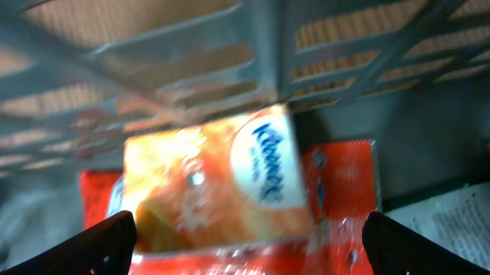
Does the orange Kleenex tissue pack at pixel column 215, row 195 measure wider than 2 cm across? yes
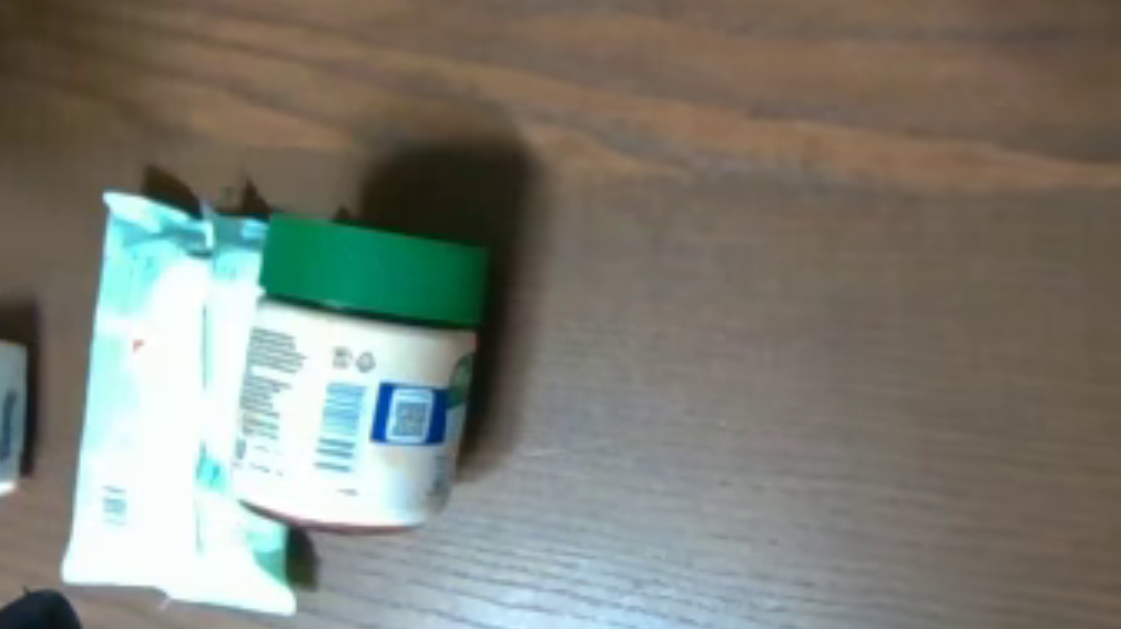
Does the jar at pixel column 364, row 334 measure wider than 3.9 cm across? yes
